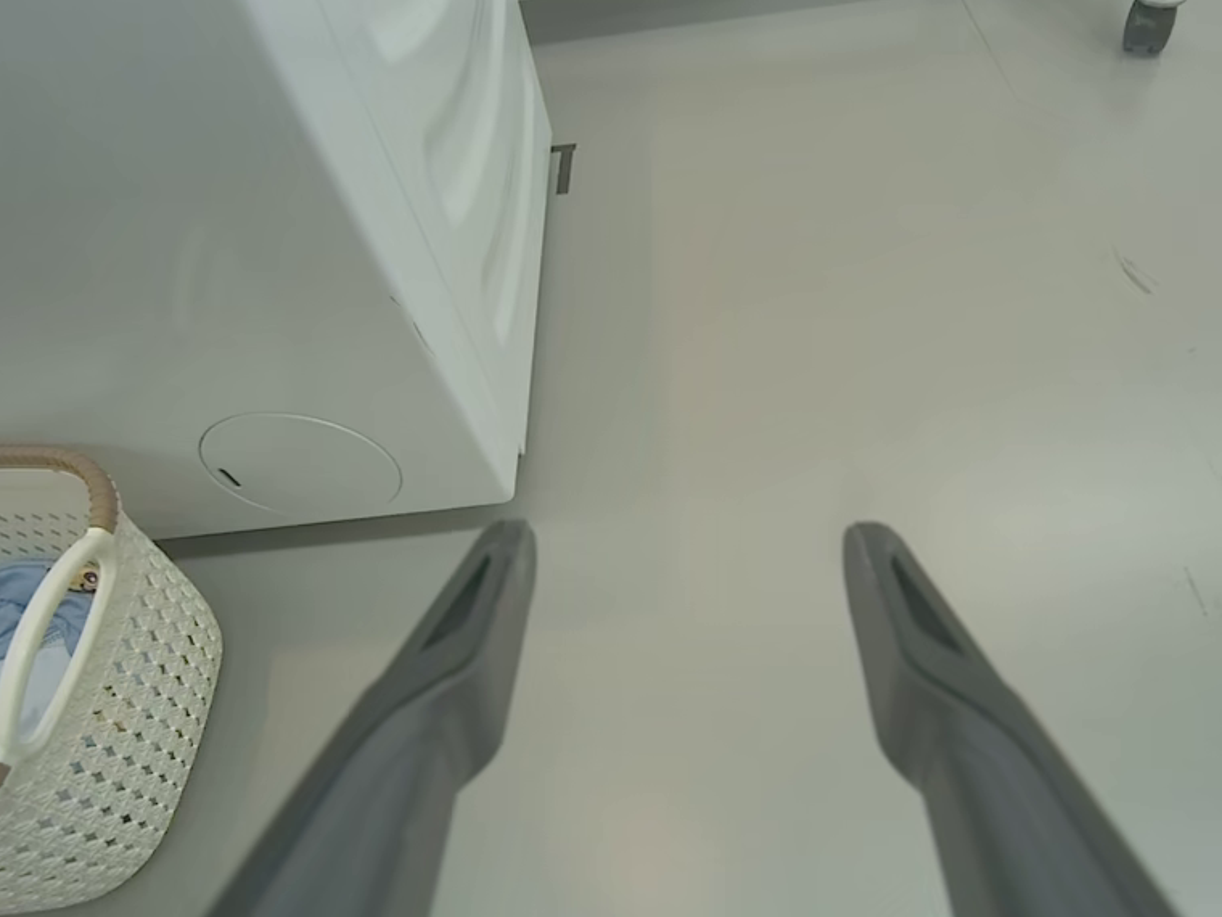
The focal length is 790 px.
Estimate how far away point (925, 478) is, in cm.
49.8
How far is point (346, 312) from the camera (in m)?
0.356
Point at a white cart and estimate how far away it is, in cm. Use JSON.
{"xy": [1140, 23], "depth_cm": 73.3}
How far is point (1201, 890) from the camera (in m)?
0.343
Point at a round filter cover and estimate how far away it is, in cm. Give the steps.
Location: (295, 460)
Edges: (203, 437), (395, 496)
Size in pixels = √((395 − 203)² + (496 − 437)²) = 201 px
True size ≈ 10.8 cm
Depth = focal length × true size ÷ size in pixels = 790 × 10.8 ÷ 201 = 42.4 cm
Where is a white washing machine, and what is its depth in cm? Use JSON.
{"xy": [367, 216], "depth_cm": 32.0}
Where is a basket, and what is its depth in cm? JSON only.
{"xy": [143, 668], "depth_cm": 39.2}
